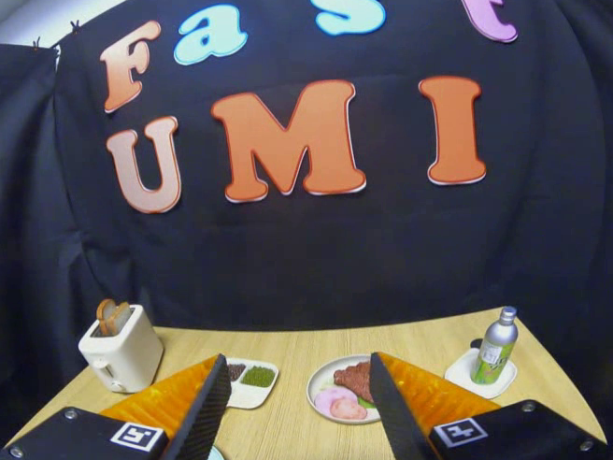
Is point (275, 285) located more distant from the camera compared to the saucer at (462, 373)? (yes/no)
Yes
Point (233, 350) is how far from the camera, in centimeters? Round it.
I'd say 71 cm.
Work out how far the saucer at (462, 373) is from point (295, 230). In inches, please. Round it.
Roughly 22 in in a straight line.
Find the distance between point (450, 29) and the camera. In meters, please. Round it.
I'd estimate 0.52 m.
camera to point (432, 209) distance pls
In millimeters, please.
Roughly 694 mm from the viewpoint.
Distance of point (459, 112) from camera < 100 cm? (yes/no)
Yes
